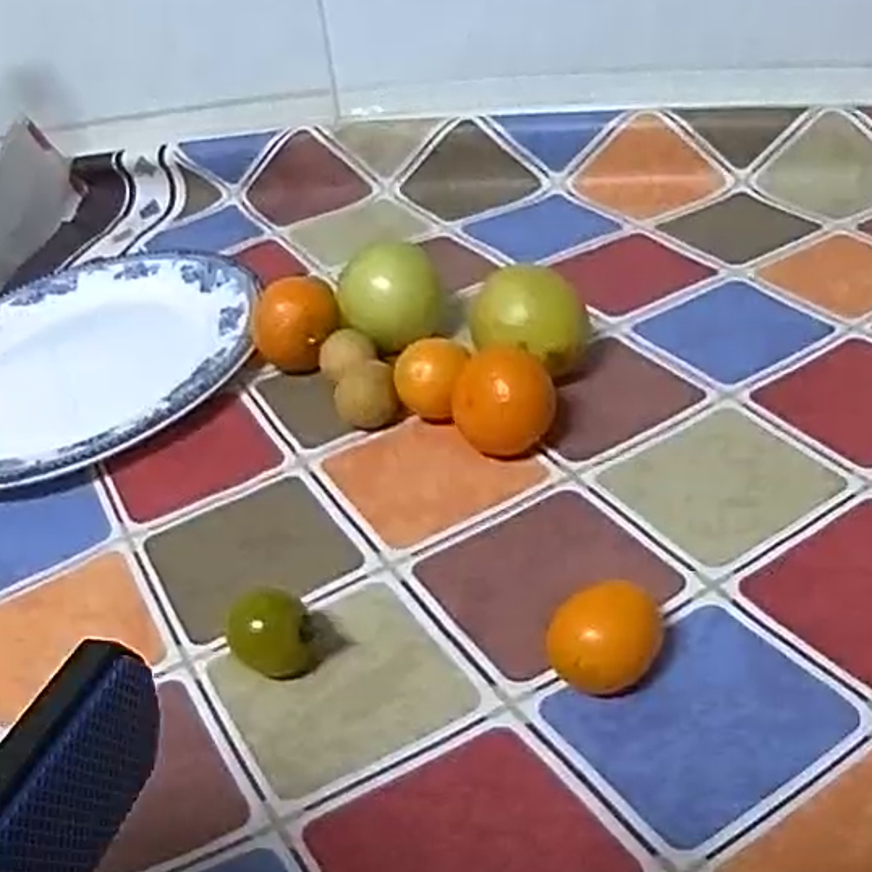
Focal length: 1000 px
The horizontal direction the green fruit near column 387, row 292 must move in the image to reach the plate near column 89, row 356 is left.
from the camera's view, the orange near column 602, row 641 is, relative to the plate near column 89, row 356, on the right.
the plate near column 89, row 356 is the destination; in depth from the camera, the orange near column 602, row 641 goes farther
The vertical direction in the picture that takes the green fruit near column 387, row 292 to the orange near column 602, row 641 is down.
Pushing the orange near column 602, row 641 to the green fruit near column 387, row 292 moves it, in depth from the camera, farther
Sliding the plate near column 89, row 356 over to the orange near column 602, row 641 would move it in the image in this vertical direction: down.
